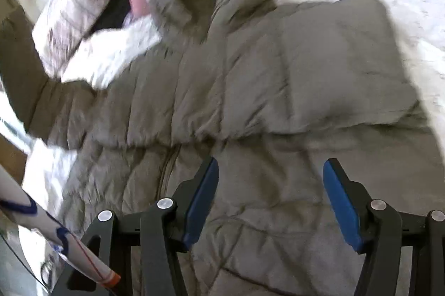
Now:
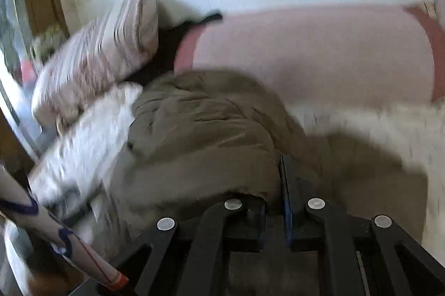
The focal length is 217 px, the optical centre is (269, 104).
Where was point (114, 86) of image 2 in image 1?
[81, 41]
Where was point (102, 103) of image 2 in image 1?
[74, 61]
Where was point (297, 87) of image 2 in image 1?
out of view
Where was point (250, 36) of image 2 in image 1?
out of view
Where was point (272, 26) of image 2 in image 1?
out of view
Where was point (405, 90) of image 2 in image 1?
out of view
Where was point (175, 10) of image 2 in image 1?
out of view
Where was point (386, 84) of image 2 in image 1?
out of view
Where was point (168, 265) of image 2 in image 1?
on the gripper
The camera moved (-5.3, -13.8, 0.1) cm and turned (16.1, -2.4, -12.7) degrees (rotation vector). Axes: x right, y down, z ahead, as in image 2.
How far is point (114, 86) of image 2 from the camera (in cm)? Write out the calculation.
Match in image 1: (81, 41)
Lens distortion: too large to triangulate
Depth ≈ 61.1 cm
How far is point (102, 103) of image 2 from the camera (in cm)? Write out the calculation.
Match in image 1: (74, 61)
Lens distortion: too large to triangulate
Depth ≈ 58.3 cm
